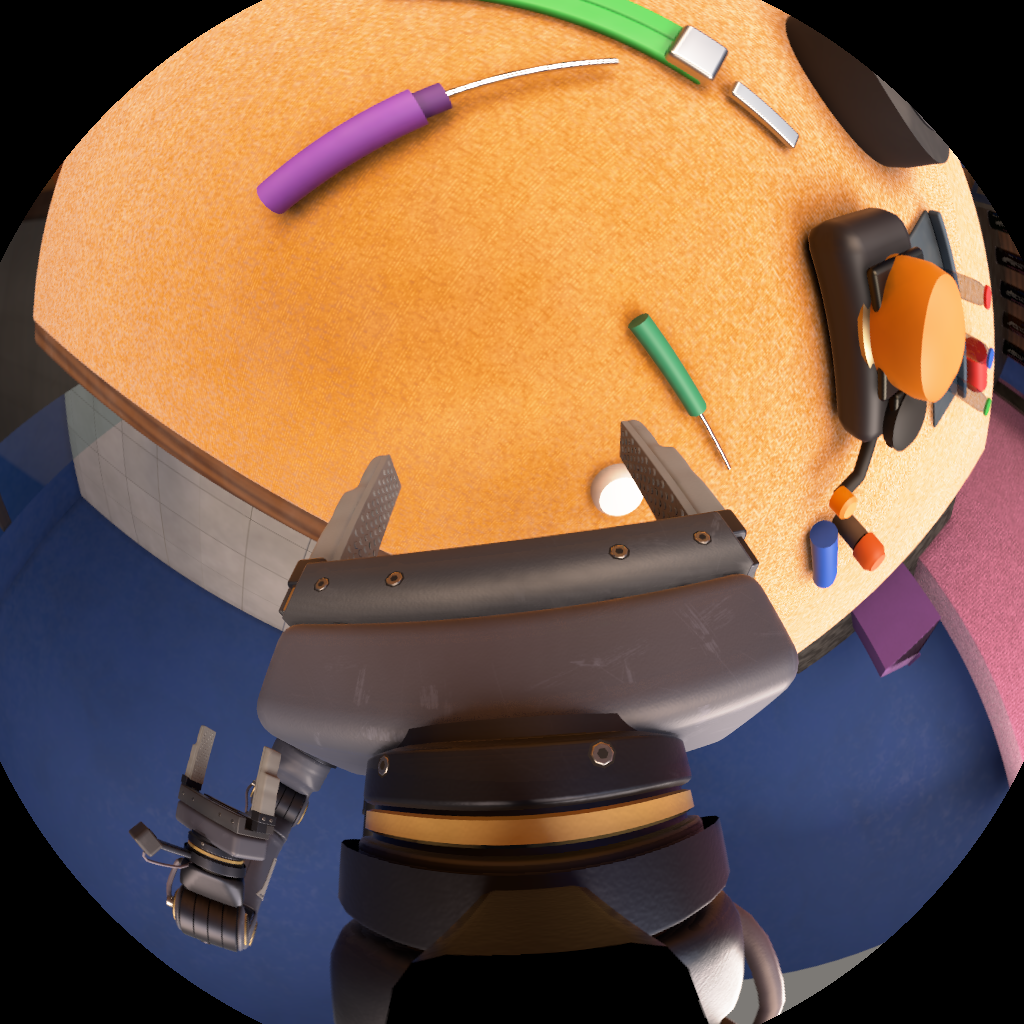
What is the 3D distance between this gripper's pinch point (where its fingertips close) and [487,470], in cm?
9.0

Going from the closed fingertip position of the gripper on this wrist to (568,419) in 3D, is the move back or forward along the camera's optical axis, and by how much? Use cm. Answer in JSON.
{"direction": "forward", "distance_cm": 6.6}

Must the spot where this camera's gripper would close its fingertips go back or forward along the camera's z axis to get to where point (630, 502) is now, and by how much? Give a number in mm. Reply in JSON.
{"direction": "forward", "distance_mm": 94}

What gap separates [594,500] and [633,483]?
33mm

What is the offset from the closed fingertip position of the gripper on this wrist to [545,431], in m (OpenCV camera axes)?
(0.026, -0.028, 0.072)

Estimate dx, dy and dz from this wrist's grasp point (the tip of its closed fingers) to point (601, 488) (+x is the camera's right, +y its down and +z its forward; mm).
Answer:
(69, 11, 88)

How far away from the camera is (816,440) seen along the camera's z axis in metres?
0.238

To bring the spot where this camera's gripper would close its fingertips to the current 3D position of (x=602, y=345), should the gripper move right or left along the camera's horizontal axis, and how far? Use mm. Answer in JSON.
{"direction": "right", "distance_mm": 60}

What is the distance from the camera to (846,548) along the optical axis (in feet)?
1.150

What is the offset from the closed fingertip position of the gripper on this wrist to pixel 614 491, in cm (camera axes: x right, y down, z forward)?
(7.9, 1.3, 8.7)

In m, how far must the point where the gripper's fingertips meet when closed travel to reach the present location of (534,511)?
0.120

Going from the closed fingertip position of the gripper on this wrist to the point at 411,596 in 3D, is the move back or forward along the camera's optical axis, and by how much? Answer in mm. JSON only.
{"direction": "back", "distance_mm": 92}

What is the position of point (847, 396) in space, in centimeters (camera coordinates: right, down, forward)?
(28.5, -9.8, 18.0)

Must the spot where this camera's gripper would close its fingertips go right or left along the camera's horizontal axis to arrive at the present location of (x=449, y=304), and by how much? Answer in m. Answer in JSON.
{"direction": "left", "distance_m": 0.034}

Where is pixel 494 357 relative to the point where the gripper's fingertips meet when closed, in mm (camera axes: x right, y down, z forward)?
(-8, -68, 38)

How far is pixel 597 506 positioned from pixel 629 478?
0.114 feet

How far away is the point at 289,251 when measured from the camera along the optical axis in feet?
0.456

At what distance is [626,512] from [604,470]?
40 millimetres

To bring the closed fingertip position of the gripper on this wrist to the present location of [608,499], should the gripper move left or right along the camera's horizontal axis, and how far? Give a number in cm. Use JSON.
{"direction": "right", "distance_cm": 7.6}

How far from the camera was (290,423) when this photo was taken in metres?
0.214
